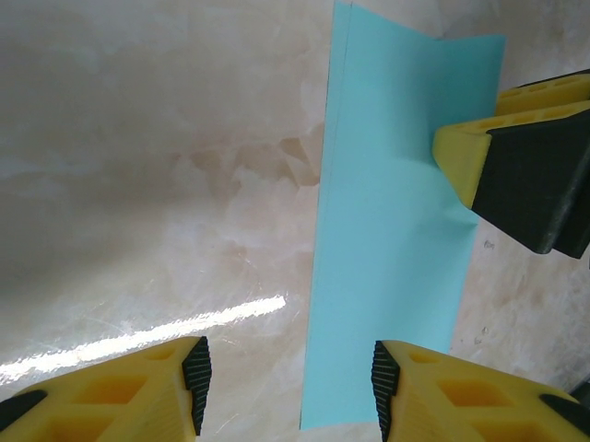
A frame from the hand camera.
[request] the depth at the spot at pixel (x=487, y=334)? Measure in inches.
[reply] 10.9 in
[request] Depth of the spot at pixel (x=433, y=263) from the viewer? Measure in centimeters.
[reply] 21.8 cm
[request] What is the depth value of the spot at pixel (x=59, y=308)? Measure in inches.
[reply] 4.4 in
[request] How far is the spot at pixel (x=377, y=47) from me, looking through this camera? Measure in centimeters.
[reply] 16.1 cm
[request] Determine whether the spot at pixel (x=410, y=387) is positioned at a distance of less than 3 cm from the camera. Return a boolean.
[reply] false
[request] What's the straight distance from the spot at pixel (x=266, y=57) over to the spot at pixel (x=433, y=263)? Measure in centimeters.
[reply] 15.3 cm
